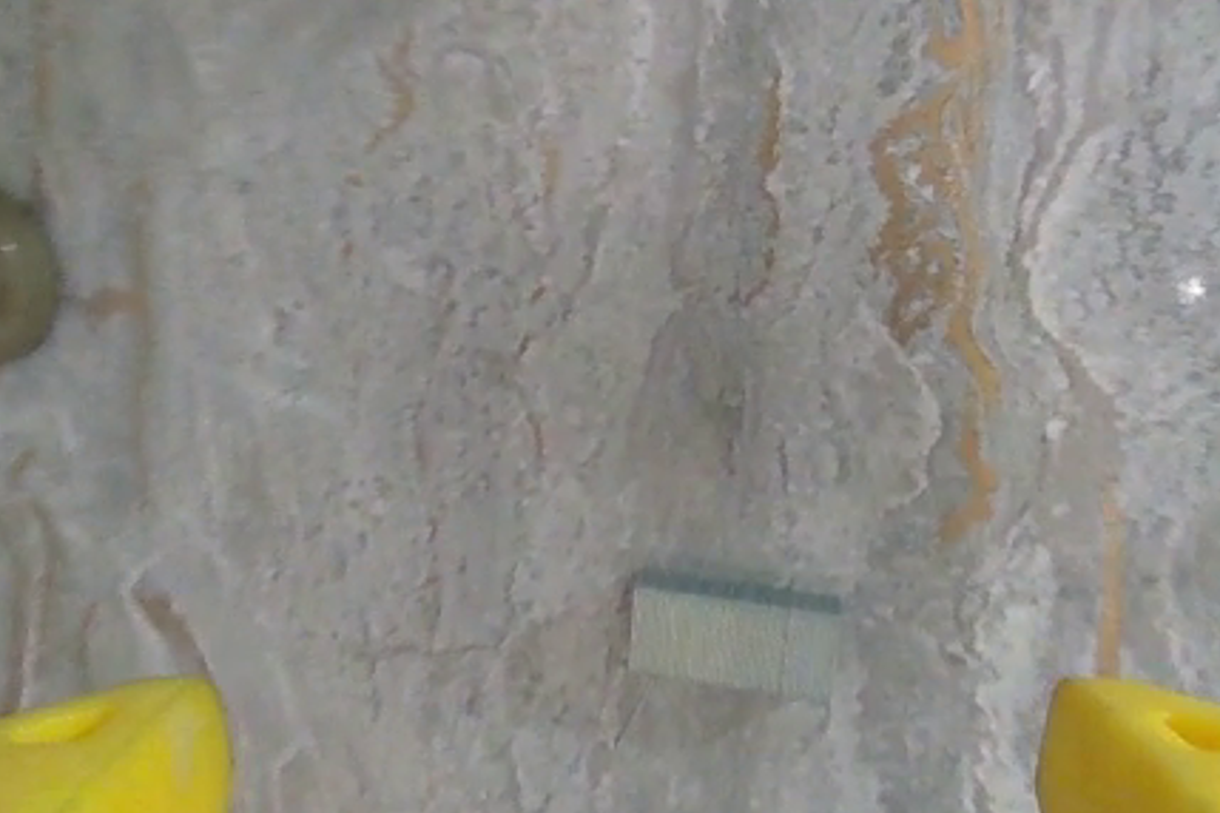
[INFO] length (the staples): 2.8 centimetres.
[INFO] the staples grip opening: 1.4 centimetres.
